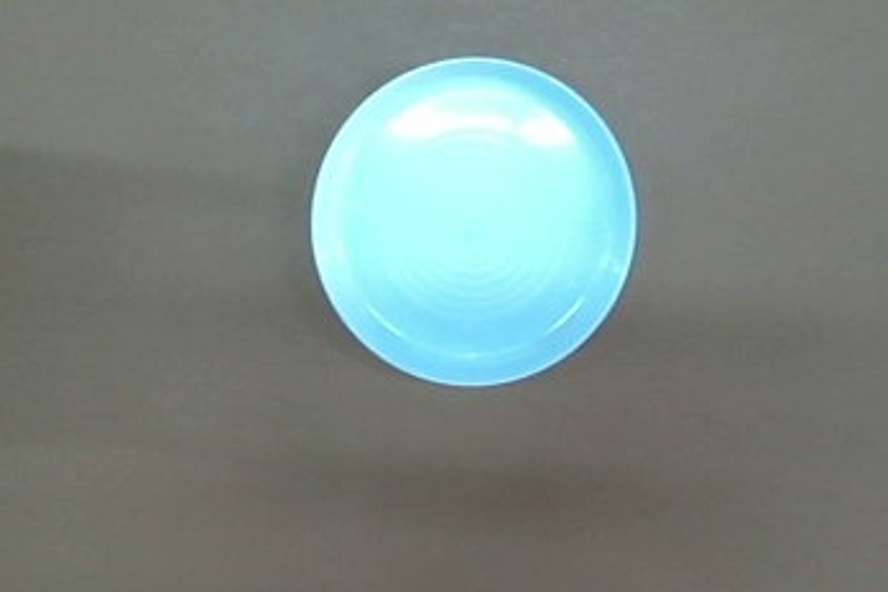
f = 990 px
(1) Would you say the light-blue plate is wider than 10 inches? Return a boolean.
Solution: False
